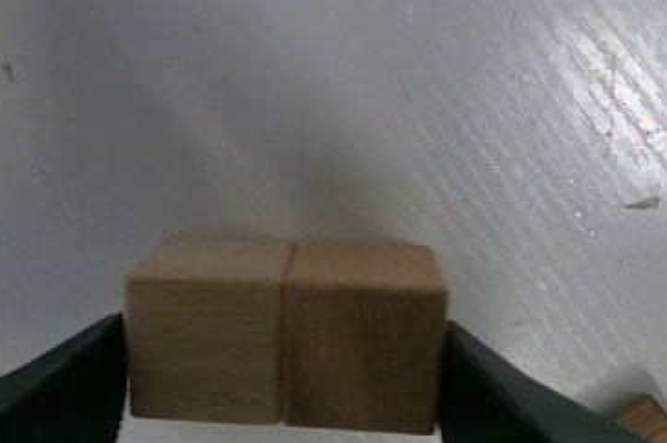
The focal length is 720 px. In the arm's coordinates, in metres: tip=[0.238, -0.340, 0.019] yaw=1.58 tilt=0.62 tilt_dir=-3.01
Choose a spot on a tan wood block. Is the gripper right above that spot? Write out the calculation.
Tan wood block: at (206, 291)
Going straight down, the gripper lands at: (278, 334)
Gap right in the picture ≈ -0.011 m
Gap up in the picture ≈ 0.014 m
Picture right, in the arm's axes = (cos(yaw), sin(yaw)) = (cos(1.58), sin(1.58)) = (-0.009, 1.000)
Picture up, in the arm's axes = (-sin(yaw), cos(yaw)) = (-1.000, -0.009)
Move = gap right × picture right + gap up × picture up = -0.011 × (-0.009, 1.000) + 0.014 × (-1.000, -0.009) = (-0.014, -0.011) m
New position = tip + move = (0.238, -0.340) + (-0.014, -0.011) = (0.224, -0.351) m
Distance to move = √((-0.014)² + (-0.011)²) = 0.018 m
Lined up (within 0.02 m)? 0.018 < 0.02, so yes
